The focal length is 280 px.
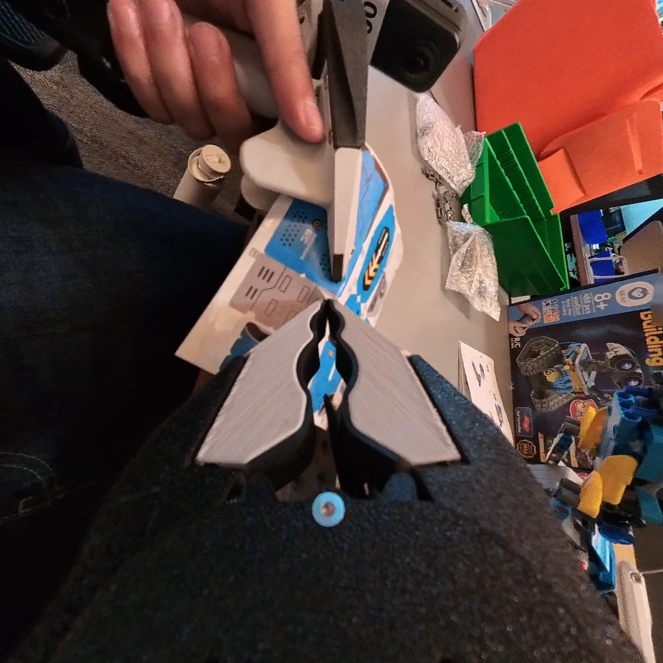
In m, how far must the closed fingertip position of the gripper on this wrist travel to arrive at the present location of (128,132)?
0.99

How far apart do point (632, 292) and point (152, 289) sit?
68.8cm

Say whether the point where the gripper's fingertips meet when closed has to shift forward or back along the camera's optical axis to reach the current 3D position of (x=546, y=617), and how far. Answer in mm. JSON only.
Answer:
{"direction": "back", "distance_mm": 113}

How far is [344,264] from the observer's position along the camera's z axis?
6.16 inches

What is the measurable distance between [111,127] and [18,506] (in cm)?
95.2

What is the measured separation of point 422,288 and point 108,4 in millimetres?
354

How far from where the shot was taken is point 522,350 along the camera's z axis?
0.57 m

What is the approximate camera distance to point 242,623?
0.129ft

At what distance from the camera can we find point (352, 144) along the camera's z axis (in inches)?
5.22

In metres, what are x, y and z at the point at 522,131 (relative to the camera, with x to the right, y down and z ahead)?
(0.341, -0.356, 0.496)

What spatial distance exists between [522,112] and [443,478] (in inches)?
30.21

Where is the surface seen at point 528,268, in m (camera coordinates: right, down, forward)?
(0.379, -0.121, 0.534)

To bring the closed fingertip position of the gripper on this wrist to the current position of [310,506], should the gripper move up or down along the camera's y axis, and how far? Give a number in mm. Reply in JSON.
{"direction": "down", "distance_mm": 48}

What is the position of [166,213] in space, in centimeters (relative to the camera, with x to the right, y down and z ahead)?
(-15.6, -11.2, 26.3)

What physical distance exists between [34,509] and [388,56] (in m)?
0.36

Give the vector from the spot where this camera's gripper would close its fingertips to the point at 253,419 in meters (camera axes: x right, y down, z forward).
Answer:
(-0.020, 0.038, -0.079)

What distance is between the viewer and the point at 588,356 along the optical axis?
1.569ft

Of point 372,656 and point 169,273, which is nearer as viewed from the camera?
point 372,656

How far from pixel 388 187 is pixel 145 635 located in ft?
0.70

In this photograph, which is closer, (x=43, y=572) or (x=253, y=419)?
(x=253, y=419)

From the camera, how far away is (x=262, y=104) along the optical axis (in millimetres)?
150

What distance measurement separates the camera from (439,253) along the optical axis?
434mm

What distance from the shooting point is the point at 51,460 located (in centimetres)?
17.9

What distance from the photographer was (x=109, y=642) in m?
0.04

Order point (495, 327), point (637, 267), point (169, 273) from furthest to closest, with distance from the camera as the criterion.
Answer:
point (637, 267), point (495, 327), point (169, 273)

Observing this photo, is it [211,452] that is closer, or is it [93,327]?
[211,452]

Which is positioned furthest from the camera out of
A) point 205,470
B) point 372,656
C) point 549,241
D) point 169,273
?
point 549,241
